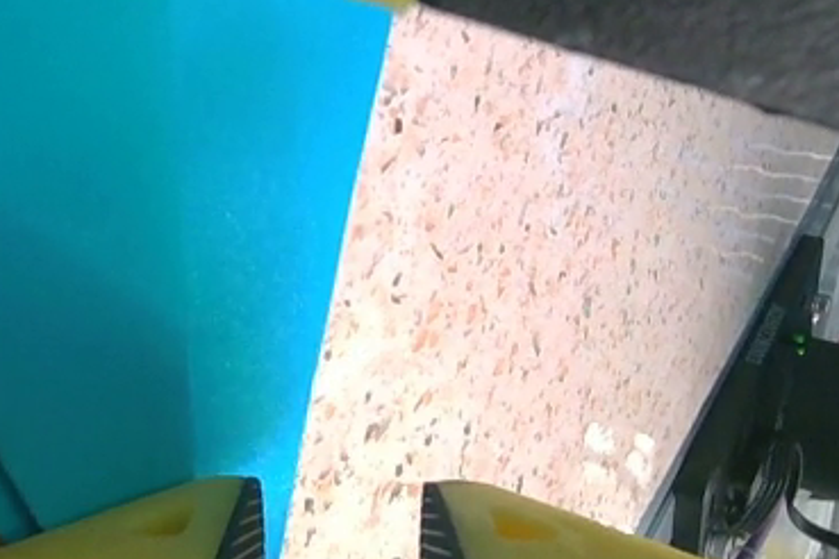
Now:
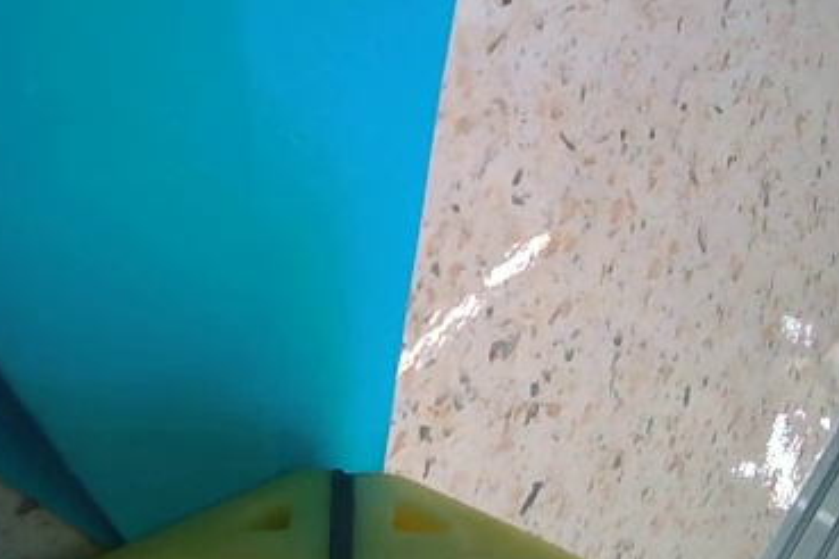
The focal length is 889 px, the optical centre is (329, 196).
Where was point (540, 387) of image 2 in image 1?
[403, 468]
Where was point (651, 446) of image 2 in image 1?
hidden
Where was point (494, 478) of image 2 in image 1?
[362, 551]
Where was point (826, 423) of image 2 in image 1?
[630, 518]
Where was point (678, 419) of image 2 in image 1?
hidden
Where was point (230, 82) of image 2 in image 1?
[189, 184]
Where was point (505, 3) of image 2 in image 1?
[397, 132]
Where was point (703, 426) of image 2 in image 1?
hidden
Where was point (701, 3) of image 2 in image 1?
[543, 141]
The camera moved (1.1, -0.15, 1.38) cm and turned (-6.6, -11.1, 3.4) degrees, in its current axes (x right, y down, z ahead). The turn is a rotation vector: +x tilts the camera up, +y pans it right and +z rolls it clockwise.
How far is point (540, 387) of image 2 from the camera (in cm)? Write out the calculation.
In image 1: (403, 468)
Lens distortion: small
Without the rotation = (403, 468) rotated by (6.6, 11.1, -3.4) degrees = (590, 357)
Disparity in x = 590 - 540 = 50 px
Pixels from centre = 590 - 329 = 261 px
Depth = (focal length · move right - pixels from centre · move ahead) / disparity = (889 · 1.1 - 261 · 1.38) / 50 = (977.9 - 360.18) / 50 = 617.72 / 50 = 12.4 cm
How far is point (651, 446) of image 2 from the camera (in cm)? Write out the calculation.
In image 1: hidden, so can't triangulate
Depth by eye ≈ 15.4 cm
